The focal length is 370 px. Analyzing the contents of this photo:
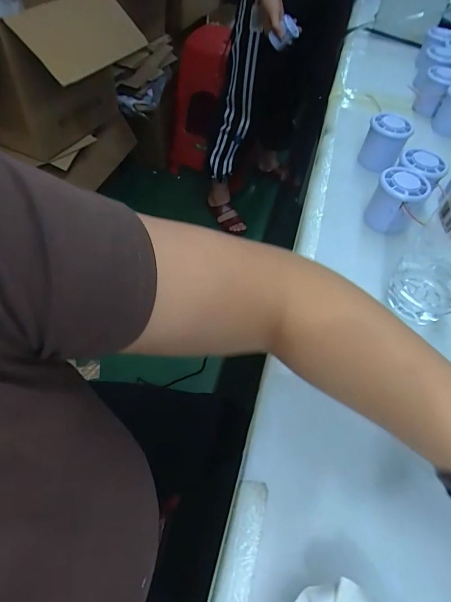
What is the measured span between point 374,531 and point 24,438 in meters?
0.244

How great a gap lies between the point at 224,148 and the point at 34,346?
4.350 feet

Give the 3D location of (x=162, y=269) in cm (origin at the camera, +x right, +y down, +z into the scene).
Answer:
(-2.7, -1.3, 15.6)

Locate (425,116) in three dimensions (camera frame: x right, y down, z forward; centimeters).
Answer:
(33.7, -31.1, 62.0)

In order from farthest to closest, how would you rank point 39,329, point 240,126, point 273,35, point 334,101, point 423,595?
point 240,126, point 273,35, point 334,101, point 423,595, point 39,329

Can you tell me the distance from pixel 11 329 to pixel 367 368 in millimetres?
180

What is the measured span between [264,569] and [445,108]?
2.216 ft

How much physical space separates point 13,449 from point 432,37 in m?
0.926

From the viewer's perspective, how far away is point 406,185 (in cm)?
40.2

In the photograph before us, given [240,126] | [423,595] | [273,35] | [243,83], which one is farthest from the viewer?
[240,126]

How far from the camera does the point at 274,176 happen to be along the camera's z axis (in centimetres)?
171.3

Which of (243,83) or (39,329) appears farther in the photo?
(243,83)

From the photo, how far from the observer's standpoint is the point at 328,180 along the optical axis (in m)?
0.493

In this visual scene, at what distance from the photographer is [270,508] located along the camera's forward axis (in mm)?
260

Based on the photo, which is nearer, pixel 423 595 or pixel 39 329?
pixel 39 329

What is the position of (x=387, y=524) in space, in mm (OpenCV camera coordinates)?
(115, 159, 262)

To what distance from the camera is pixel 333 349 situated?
0.216m

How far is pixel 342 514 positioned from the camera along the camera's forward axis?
0.263 m

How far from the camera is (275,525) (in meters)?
0.254

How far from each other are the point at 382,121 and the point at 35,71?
825 mm

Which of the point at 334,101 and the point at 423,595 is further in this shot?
the point at 334,101

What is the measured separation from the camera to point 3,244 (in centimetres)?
11.2

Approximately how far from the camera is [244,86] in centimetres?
120.7
